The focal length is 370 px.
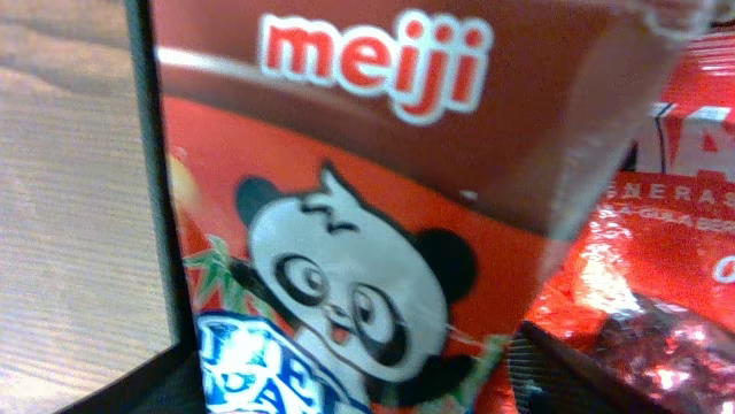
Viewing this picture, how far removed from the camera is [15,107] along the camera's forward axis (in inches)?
6.12

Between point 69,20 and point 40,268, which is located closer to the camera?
point 69,20

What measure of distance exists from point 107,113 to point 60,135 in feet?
0.091

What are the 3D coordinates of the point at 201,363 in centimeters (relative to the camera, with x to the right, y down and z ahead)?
(-3.7, 3.4, 8.1)

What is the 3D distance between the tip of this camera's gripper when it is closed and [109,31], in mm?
143

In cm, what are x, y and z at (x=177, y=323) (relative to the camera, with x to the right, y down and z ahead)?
(-9.9, 6.0, 19.1)

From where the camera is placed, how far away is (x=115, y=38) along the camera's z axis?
137 mm

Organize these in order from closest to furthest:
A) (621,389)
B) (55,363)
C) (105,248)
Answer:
(621,389) < (105,248) < (55,363)

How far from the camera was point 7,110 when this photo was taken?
157mm

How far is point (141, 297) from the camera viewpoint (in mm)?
188

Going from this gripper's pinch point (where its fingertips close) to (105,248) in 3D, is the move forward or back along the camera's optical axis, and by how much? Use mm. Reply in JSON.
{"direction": "forward", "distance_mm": 84}

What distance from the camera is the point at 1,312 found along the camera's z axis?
0.210 metres

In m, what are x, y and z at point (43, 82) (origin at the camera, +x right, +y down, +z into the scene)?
(-0.132, -0.051, 0.149)

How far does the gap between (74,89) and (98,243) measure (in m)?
0.072

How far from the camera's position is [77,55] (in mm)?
142

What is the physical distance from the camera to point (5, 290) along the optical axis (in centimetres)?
20.3

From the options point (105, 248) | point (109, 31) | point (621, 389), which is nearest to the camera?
point (621, 389)

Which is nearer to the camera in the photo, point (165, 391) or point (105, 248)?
point (165, 391)

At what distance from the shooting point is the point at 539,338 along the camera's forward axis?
8.1cm

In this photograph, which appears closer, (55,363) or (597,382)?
(597,382)

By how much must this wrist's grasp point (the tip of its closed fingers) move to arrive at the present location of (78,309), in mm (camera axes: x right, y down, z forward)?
(-157, 21, 104)

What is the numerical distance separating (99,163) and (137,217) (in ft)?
0.090

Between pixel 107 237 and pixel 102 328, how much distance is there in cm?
6.2

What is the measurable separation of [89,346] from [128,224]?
95 mm

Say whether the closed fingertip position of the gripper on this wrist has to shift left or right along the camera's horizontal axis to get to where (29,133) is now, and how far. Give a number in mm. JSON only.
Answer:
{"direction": "left", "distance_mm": 147}

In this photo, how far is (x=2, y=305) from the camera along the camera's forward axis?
0.208 meters
